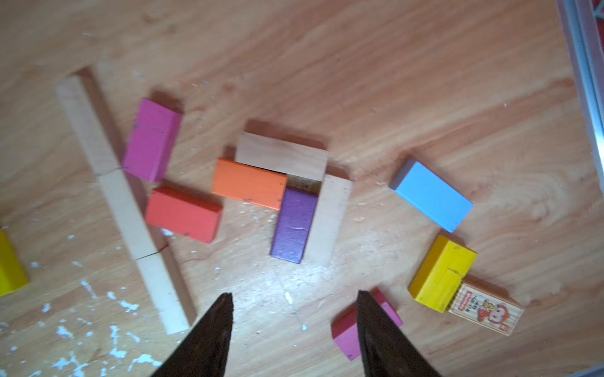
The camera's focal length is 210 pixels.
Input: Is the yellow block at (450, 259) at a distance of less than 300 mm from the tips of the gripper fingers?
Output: yes
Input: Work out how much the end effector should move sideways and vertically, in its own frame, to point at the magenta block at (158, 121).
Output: 115 mm to the left; 54 mm up
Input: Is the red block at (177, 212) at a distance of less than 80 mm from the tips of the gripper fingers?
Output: no
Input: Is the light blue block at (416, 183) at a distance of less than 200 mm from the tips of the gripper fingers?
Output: yes
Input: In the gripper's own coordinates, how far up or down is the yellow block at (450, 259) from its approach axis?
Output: 49 mm down
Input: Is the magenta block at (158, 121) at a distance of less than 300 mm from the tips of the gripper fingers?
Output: yes
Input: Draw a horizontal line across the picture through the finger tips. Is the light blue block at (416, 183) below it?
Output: no
